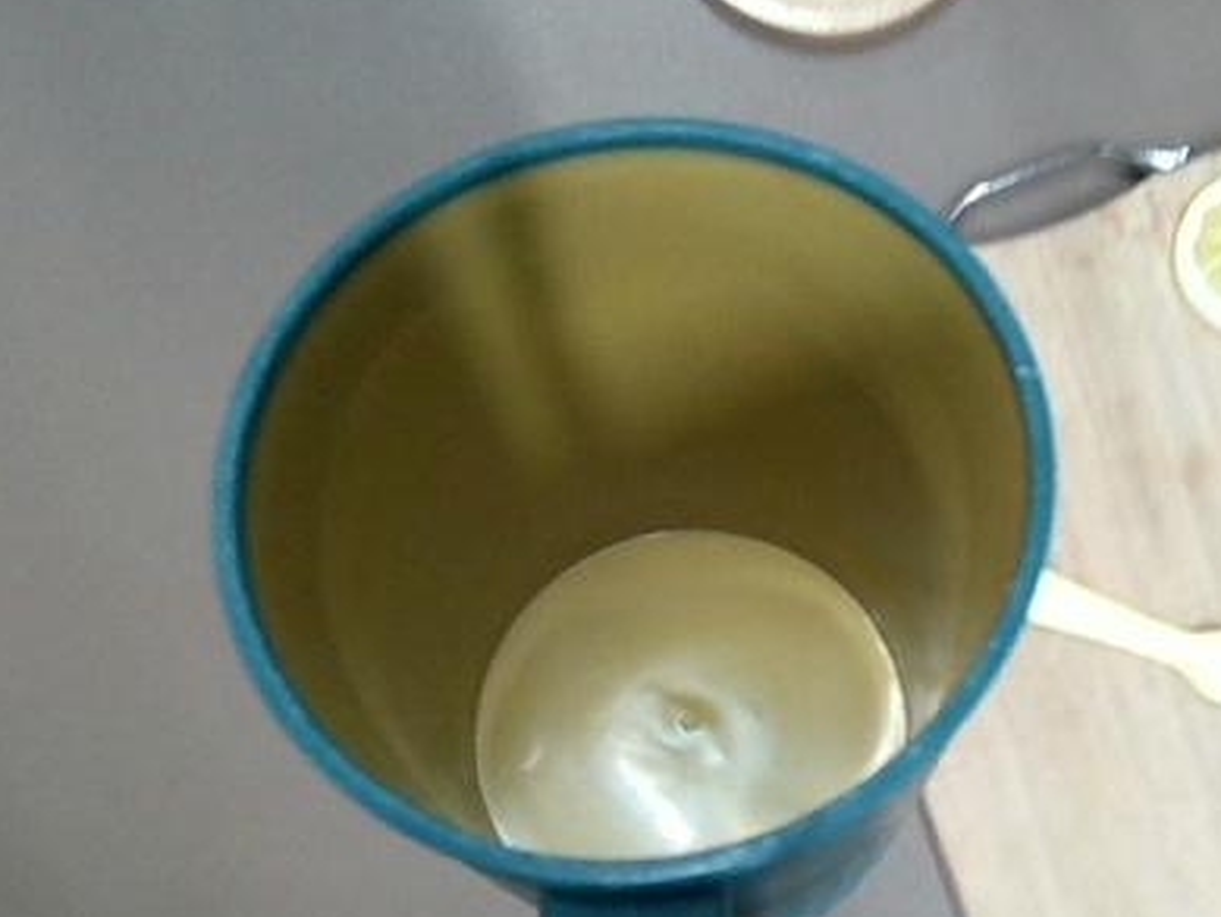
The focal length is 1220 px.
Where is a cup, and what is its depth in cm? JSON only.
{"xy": [651, 422], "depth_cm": 17.8}
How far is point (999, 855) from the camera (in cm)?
49.4
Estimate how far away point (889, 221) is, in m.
0.124
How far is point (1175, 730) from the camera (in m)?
0.488
